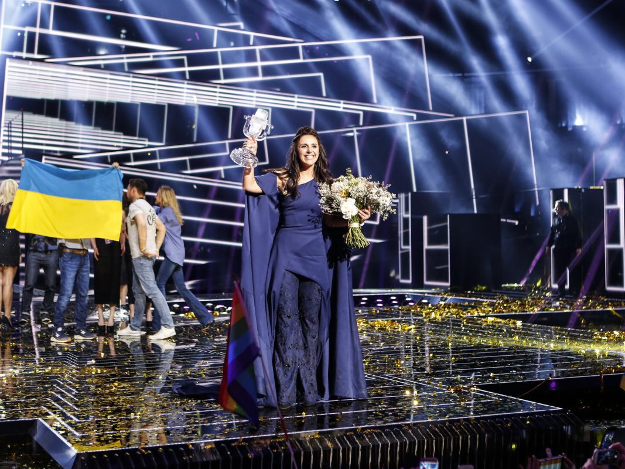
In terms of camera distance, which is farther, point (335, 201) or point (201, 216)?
point (201, 216)

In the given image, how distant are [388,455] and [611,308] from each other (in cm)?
754

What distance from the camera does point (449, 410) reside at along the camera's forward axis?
4846 mm

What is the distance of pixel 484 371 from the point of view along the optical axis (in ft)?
21.2

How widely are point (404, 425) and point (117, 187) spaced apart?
591 centimetres

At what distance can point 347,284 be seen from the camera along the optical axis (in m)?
5.19

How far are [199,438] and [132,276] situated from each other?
5492mm

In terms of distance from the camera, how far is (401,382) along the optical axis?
5839 mm

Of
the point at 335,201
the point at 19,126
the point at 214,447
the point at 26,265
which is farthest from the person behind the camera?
the point at 19,126

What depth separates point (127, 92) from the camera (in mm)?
13414

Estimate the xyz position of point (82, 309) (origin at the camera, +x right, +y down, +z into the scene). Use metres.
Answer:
(-2.41, 0.79, 8.64)

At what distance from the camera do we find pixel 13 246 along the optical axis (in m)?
9.77

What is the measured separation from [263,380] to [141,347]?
10.9 feet

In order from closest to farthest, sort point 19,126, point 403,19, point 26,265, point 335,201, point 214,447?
1. point 214,447
2. point 335,201
3. point 26,265
4. point 19,126
5. point 403,19

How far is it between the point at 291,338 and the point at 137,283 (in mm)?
4276

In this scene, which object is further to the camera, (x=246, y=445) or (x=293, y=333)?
(x=293, y=333)

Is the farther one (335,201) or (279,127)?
(279,127)

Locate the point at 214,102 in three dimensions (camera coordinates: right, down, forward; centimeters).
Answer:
(-166, -224, 1393)

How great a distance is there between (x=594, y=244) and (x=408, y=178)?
12.7 feet

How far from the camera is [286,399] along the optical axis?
193 inches

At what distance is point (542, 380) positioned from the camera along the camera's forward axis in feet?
19.8

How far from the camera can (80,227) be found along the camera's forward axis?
8.67 metres

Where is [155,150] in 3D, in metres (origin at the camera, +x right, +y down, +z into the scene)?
(-2.60, -1.39, 13.58)
